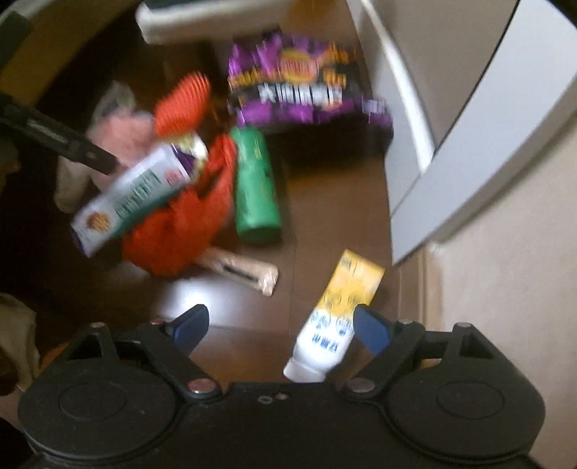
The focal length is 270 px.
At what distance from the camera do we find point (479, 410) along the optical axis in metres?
0.039

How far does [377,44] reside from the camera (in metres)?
0.313

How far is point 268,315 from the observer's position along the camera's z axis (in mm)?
284

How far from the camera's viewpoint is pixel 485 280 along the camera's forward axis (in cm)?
14.3

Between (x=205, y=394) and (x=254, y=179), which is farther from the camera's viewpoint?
(x=254, y=179)

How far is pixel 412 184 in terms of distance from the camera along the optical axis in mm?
244

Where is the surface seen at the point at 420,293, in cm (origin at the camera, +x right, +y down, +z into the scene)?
(12.5, 4.6, 22.6)

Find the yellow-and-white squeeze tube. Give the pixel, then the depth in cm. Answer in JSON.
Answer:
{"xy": [337, 318], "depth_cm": 23.9}

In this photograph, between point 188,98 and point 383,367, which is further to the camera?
point 188,98

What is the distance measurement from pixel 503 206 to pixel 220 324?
282mm

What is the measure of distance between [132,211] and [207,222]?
0.321 ft

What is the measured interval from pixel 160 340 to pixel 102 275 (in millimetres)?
303

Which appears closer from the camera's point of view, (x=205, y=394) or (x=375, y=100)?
(x=205, y=394)

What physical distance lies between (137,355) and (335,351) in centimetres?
19.4

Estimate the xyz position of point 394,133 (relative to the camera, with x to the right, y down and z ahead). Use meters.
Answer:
(0.130, -0.133, 0.284)

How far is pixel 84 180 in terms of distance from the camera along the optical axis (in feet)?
0.988

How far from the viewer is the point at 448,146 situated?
164mm

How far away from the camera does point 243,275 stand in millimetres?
296

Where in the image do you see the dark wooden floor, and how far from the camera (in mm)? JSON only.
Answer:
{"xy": [317, 223], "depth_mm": 320}
